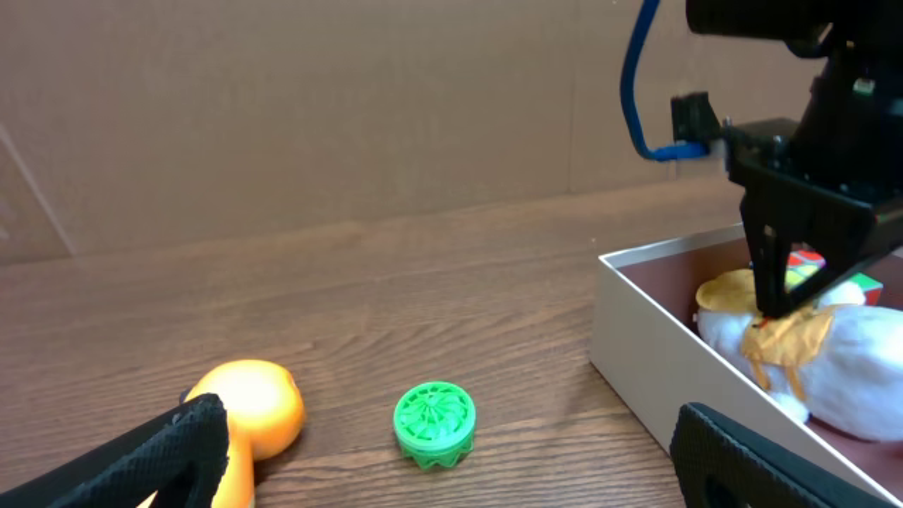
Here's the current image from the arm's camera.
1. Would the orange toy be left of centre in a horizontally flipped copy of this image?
no
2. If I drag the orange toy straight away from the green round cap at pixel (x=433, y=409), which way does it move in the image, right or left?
left
